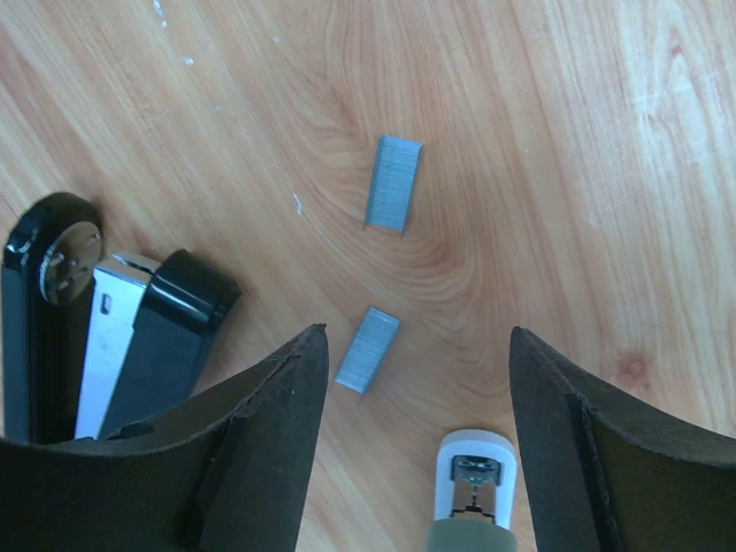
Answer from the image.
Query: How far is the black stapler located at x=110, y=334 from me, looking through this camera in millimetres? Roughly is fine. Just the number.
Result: 172
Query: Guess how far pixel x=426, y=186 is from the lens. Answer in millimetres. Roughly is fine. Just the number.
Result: 154
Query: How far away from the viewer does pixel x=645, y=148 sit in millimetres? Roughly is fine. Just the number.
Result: 135
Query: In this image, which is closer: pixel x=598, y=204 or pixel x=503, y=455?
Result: pixel x=598, y=204
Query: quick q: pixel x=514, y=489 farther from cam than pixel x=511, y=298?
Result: Yes.
